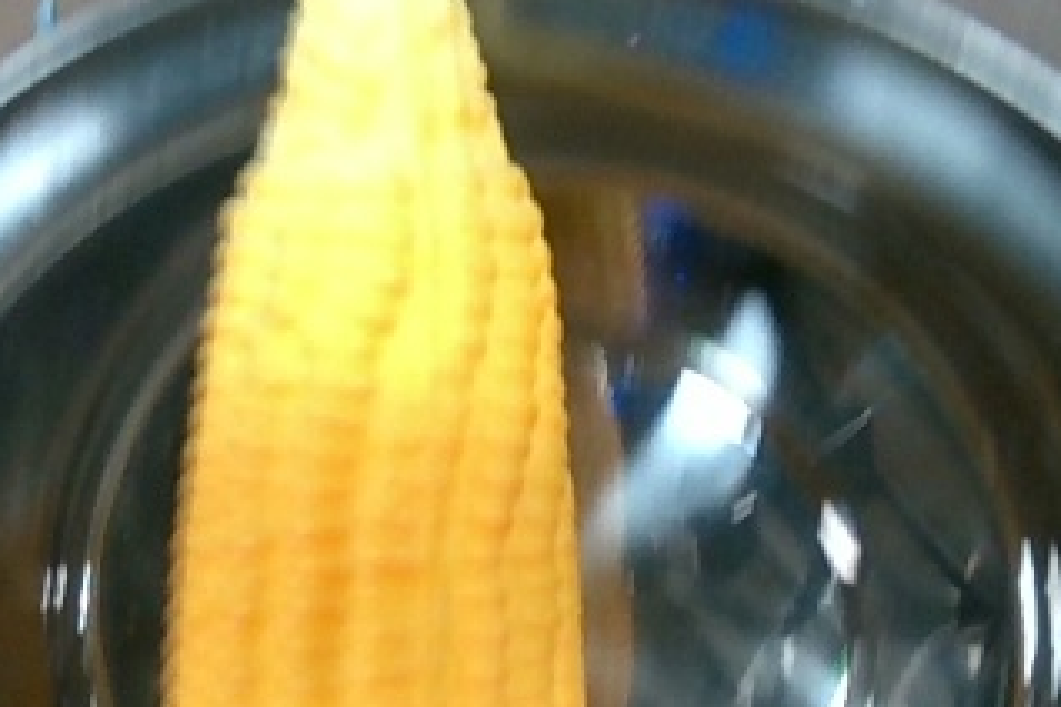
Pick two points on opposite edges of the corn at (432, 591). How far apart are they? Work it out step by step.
Actual size ≈ 4.9 cm
Edges: (174, 588), (577, 594)
Size in pixels = √((577 − 174)² + (594 − 588)²) = 403 px
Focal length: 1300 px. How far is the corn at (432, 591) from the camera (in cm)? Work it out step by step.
Distance from the camera = focal length × actual size ÷ size in pixels = 1300 × 4.9 ÷ 403 = 15.8 cm
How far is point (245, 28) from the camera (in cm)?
18.2
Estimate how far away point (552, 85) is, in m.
0.20
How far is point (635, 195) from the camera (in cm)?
22.2
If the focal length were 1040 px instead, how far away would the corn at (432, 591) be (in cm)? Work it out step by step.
Distance from the camera = focal length × actual size ÷ size in pixels = 1040 × 4.9 ÷ 403 = 12.6 cm
